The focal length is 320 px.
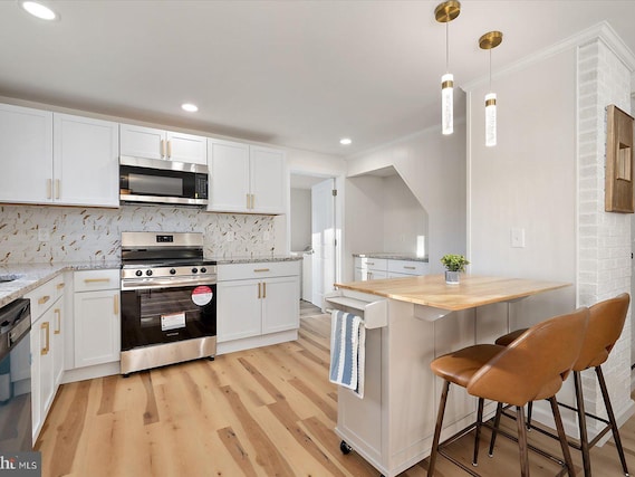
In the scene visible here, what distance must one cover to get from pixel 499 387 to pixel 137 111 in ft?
11.5

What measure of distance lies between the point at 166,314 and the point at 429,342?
2.28 meters

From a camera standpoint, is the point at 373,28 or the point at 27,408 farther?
the point at 373,28

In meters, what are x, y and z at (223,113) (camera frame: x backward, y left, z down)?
(-3.13, 0.90, -1.21)

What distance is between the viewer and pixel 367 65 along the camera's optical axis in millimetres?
2230

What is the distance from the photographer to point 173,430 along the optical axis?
1983 millimetres

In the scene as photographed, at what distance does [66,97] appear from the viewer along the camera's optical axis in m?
2.77

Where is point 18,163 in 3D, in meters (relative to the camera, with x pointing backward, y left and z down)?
(-2.57, 2.35, -0.59)

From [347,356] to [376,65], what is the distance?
6.26 feet

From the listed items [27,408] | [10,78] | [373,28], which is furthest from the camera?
[10,78]

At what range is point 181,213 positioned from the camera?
11.5 feet

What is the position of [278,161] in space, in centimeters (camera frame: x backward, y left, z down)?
(-381, 46, -91)

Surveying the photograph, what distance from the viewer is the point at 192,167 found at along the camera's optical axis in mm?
3217

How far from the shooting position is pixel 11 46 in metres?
2.03

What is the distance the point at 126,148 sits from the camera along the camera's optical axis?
9.76ft

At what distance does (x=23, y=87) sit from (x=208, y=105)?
1376 millimetres

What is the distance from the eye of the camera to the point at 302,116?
321 cm

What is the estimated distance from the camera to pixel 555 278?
2.00 metres

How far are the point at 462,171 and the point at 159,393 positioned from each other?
11.5 ft

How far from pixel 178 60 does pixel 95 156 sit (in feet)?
4.23

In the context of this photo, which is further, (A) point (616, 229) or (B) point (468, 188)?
(B) point (468, 188)

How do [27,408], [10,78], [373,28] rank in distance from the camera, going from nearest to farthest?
[27,408]
[373,28]
[10,78]

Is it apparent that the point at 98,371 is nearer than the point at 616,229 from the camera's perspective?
No
